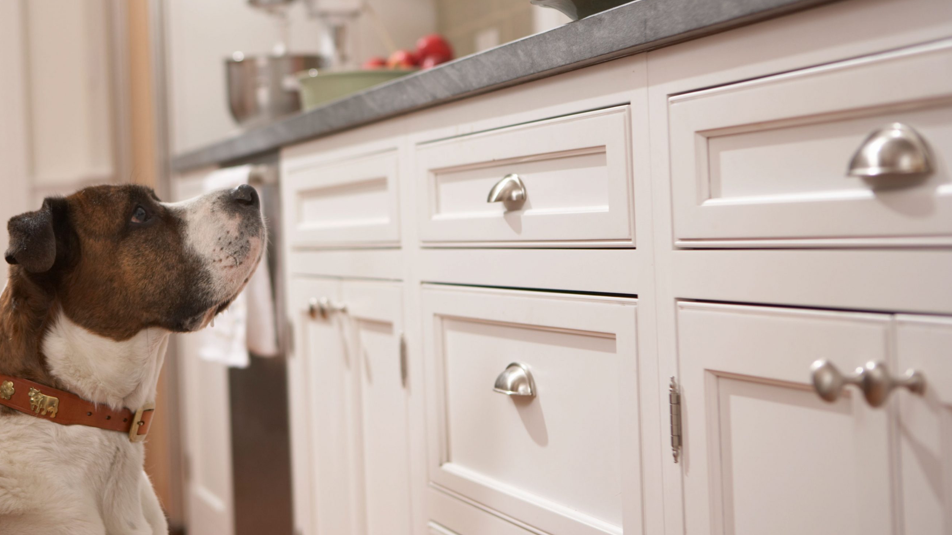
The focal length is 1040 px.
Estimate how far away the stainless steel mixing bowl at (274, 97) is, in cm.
276.4
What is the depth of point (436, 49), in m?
2.160
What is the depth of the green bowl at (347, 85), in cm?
222.1
